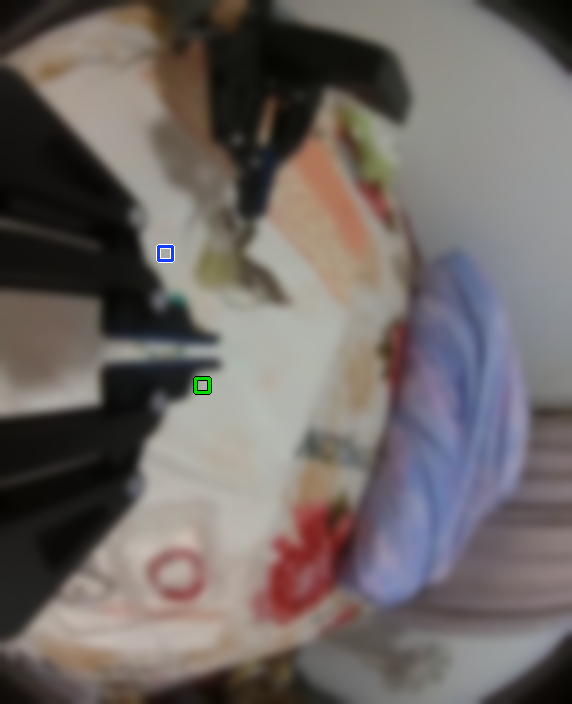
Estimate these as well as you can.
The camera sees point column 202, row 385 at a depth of 234 millimeters.
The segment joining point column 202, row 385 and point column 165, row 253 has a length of 122 millimeters.
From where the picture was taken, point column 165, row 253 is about 211 millimeters away.
